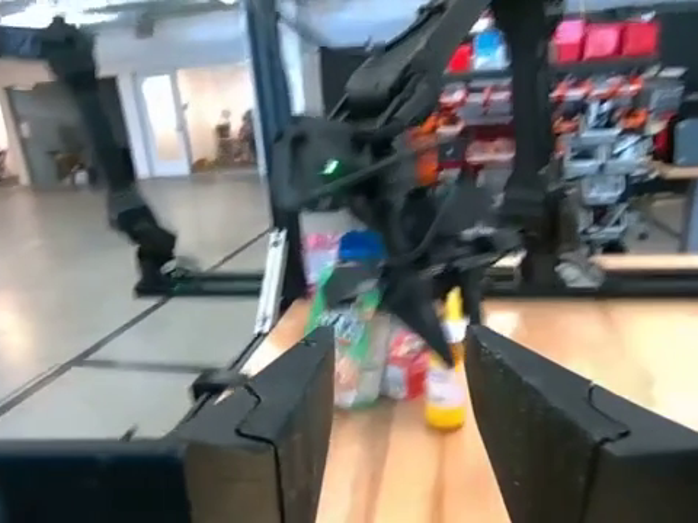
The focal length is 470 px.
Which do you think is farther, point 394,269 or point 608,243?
point 608,243

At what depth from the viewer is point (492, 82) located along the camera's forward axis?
2.144 metres

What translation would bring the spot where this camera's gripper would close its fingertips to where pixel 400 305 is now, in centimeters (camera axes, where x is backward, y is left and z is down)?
(-26.5, -3.0, 1.6)

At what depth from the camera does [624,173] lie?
2012 millimetres

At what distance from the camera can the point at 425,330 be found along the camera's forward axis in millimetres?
371

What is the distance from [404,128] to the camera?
38.6cm

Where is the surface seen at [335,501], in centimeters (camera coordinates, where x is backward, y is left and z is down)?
(-34.3, 1.0, 17.7)

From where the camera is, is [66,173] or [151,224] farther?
[66,173]

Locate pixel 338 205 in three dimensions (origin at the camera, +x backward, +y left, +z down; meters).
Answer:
(-0.381, 0.009, -0.045)

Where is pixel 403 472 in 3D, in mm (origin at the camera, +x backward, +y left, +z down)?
(-364, -43, 165)

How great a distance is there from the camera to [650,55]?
6.207 feet

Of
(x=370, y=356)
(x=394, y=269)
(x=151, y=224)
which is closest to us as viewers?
(x=394, y=269)

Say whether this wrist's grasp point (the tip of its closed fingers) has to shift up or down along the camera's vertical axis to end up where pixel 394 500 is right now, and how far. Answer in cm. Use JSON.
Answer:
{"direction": "down", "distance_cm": 15.5}

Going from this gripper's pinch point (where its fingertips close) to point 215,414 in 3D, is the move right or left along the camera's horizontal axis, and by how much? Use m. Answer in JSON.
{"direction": "left", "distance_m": 0.030}

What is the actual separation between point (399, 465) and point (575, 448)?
1.116 feet

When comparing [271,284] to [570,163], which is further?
[570,163]

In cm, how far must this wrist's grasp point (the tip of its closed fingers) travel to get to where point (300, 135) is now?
28.1

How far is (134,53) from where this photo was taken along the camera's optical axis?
16.008 feet

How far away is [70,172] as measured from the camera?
5.233 m

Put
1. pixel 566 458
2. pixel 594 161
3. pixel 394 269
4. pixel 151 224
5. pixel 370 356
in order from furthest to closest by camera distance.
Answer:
1. pixel 594 161
2. pixel 151 224
3. pixel 370 356
4. pixel 394 269
5. pixel 566 458

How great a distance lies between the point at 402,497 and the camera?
0.341 m

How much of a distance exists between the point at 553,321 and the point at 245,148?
15.863ft

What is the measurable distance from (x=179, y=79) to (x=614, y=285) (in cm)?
515.0

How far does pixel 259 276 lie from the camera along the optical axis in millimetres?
779

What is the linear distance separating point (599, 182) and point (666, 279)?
159.2 centimetres

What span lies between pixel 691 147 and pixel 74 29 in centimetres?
215.8

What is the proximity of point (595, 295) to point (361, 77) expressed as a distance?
1.438ft
